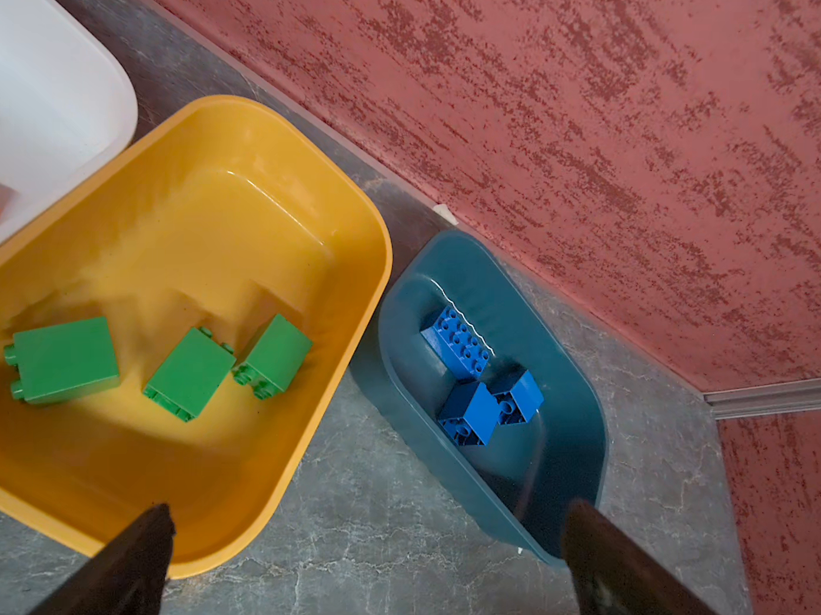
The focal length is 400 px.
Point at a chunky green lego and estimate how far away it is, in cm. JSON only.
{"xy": [63, 356], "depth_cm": 19.6}
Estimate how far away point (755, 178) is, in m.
0.357
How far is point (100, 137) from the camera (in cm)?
25.6
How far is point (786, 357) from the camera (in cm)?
56.5
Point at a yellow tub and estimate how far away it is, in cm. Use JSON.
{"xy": [220, 229], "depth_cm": 29.4}
